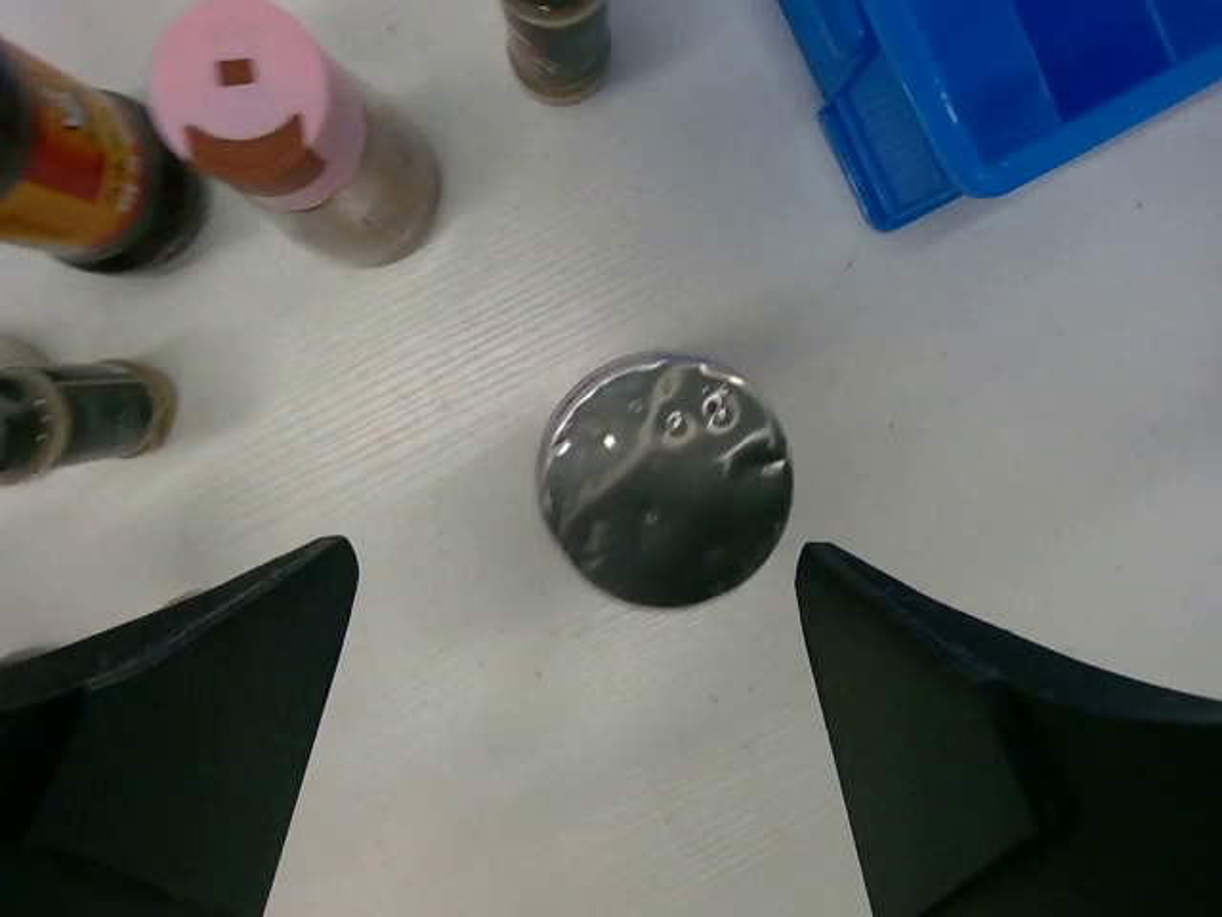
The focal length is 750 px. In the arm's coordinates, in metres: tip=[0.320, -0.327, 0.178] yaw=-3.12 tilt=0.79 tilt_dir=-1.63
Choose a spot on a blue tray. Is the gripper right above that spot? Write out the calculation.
Blue tray: pixel (1072, 79)
Going straight down, the gripper lands at: (573, 547)
Error right in the picture ≈ 0.192 m
Error up in the picture ≈ 0.152 m
Picture right, in the arm's axes = (cos(yaw), sin(yaw)) = (cos(-3.12), sin(-3.12)) = (-1.000, -0.022)
Picture up, in the arm's axes = (-sin(yaw), cos(yaw)) = (0.022, -1.000)
Move = error right × picture right + error up × picture up = 0.192 × (-1.000, -0.022) + 0.152 × (0.022, -1.000) = (-0.189, -0.156) m
Target = tip + move = (0.320, -0.327) + (-0.189, -0.156) = (0.131, -0.483) m
Length of the move = √((-0.189)² + (-0.156)²) = 0.245 m
Lined up (within 0.02 m)? 0.245 ≥ 0.02, so no
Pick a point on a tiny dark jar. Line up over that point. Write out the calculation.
Tiny dark jar: pixel (79, 411)
Going straight down, the gripper lands at: (573, 547)
Error right in the picture ≈ -0.161 m
Error up in the picture ≈ 0.027 m
Picture right, in the arm's axes = (cos(yaw), sin(yaw)) = (cos(-3.12), sin(-3.12)) = (-1.000, -0.022)
Picture up, in the arm's axes = (-sin(yaw), cos(yaw)) = (0.022, -1.000)
Move = error right × picture right + error up × picture up = -0.161 × (-1.000, -0.022) + 0.027 × (0.022, -1.000) = (0.162, -0.023) m
Target = tip + move = (0.320, -0.327) + (0.162, -0.023) = (0.482, -0.350) m
Length of the move = √(0.162² + (-0.023)²) = 0.164 m
Lined up already (within 0.02 m)? 0.164 ≥ 0.02, so no
